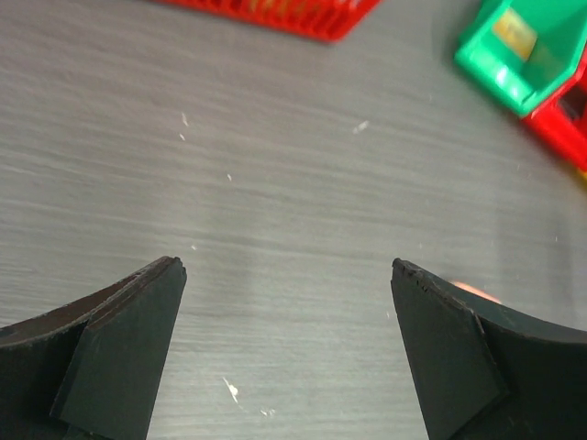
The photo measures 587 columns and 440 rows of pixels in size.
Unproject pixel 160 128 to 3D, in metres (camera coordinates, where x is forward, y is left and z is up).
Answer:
(0.320, 0.119, 0.083)

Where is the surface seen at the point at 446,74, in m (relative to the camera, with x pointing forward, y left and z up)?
(0.450, -0.191, 0.186)

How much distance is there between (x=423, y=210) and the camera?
40.0 cm

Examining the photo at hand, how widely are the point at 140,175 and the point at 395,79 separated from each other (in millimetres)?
304

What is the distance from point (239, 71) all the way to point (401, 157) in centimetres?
19.6

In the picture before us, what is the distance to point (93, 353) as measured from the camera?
0.082 m

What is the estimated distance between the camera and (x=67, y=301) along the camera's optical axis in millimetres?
274

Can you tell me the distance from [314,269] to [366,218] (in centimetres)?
8.0

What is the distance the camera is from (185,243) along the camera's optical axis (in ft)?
1.018

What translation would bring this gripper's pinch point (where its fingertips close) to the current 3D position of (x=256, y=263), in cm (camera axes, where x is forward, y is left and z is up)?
(17.8, 3.1, -2.0)

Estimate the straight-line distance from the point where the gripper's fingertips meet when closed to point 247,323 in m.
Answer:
0.185

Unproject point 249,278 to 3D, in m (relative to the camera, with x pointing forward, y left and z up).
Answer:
(0.324, 0.040, -0.050)

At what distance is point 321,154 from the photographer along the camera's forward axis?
0.370 meters

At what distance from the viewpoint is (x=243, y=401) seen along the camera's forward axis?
30.4 centimetres

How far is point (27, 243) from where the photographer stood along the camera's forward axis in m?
0.272

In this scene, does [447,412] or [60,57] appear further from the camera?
[60,57]

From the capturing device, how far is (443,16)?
46.8 cm

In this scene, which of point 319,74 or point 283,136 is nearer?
point 283,136

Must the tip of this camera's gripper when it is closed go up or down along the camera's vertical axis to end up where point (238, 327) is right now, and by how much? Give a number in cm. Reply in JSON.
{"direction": "down", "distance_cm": 7.4}

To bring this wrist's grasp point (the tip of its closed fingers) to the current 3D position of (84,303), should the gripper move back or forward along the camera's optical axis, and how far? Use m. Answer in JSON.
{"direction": "back", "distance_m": 0.054}

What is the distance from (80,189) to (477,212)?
415 mm

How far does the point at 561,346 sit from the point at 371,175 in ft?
1.111

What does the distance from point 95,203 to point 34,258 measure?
0.196 ft

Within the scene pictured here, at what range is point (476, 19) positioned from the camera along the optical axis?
17.90 inches

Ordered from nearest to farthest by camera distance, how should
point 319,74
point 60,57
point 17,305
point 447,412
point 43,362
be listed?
point 43,362 → point 447,412 → point 17,305 → point 60,57 → point 319,74

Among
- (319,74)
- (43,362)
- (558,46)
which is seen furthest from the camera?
(558,46)
